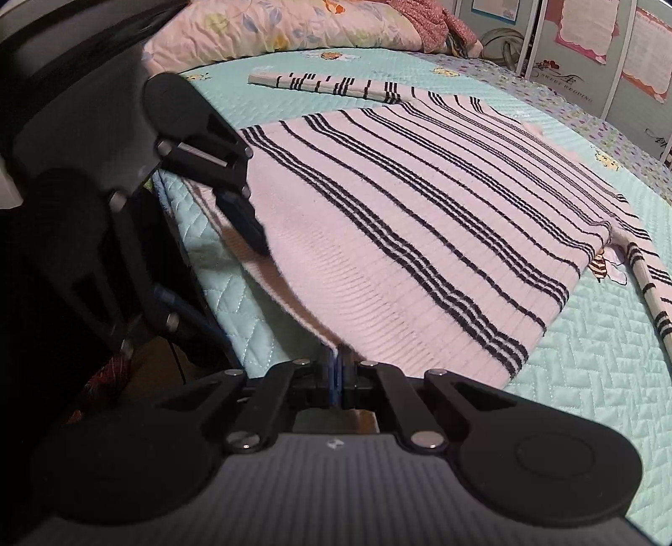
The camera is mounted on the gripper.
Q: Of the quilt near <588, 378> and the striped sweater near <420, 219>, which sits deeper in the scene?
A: The striped sweater
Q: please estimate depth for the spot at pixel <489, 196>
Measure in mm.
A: 281 millimetres
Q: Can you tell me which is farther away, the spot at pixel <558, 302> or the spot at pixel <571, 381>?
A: The spot at pixel <558, 302>
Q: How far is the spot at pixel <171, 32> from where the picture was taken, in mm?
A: 570 millimetres
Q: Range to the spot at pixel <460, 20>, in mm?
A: 1100 millimetres
